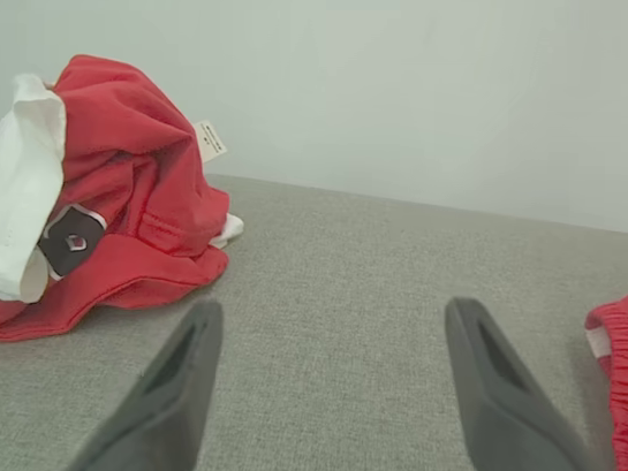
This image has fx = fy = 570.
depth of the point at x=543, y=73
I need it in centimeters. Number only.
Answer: 60.2
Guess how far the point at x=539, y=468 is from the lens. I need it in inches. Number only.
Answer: 2.7
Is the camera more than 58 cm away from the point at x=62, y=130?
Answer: No.
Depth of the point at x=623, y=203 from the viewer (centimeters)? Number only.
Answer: 63.8
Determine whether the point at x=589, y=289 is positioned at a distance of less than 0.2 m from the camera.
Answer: No.
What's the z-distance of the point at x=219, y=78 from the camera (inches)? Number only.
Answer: 25.7
